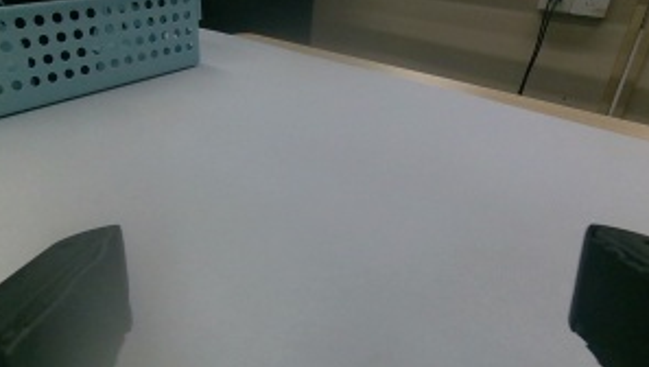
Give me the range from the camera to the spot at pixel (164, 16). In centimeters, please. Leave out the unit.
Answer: 46.8
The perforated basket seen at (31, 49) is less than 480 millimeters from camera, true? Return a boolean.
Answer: True
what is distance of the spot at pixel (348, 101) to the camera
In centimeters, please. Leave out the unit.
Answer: 44.0
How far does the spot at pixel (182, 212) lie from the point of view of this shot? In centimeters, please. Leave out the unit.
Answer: 27.3
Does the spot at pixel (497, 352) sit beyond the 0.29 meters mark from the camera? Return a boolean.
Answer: False
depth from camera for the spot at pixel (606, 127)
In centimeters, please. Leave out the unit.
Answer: 45.1
